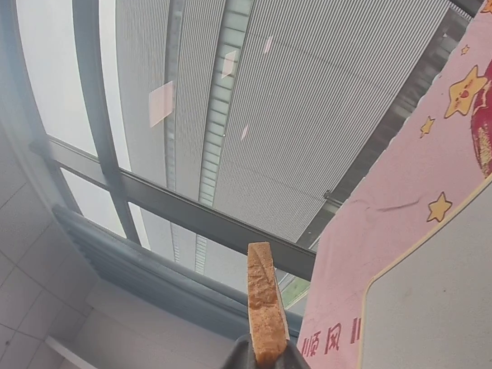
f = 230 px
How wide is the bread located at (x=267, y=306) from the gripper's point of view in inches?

about 0.5 in

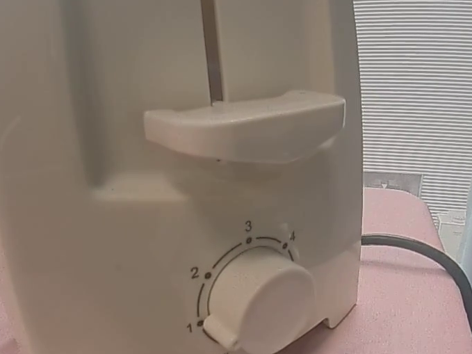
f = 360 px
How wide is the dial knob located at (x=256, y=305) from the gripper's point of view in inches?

about 1.3 in

